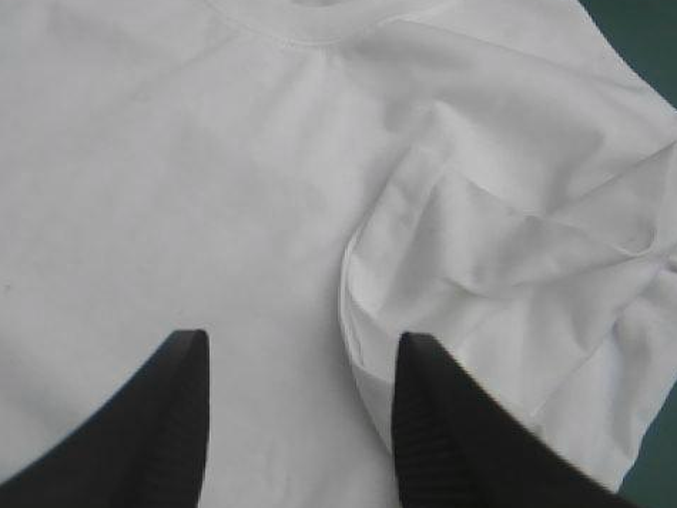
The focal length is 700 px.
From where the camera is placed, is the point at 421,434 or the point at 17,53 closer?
the point at 421,434

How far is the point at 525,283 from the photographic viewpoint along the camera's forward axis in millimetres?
291

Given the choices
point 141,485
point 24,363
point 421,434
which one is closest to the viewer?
point 141,485

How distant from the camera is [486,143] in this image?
330 millimetres

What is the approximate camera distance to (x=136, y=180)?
0.328 m

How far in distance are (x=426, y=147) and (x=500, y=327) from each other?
0.290ft

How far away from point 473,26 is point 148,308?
8.29 inches

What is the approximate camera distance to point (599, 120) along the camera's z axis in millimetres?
323

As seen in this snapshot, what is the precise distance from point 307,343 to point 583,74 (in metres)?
0.184

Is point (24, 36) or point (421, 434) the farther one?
point (24, 36)

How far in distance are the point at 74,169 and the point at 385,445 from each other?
0.622ft

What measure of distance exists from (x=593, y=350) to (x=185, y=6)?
0.830ft

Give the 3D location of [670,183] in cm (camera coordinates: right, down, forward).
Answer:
(12.6, -2.7, 27.9)

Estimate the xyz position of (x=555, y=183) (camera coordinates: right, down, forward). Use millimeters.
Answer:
(96, -32, 321)

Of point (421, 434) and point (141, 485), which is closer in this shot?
point (141, 485)

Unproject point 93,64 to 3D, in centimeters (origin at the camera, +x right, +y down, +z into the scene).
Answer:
(-12.4, -9.5, 34.4)

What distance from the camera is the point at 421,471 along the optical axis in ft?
0.344

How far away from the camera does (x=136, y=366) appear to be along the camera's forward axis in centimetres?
30.5

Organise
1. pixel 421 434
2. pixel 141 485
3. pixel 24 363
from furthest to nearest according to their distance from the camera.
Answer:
pixel 24 363 → pixel 421 434 → pixel 141 485

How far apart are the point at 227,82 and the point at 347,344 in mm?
146

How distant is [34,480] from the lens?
7.5cm

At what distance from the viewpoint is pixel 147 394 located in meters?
0.095

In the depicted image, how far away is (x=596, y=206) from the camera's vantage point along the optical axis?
0.944ft
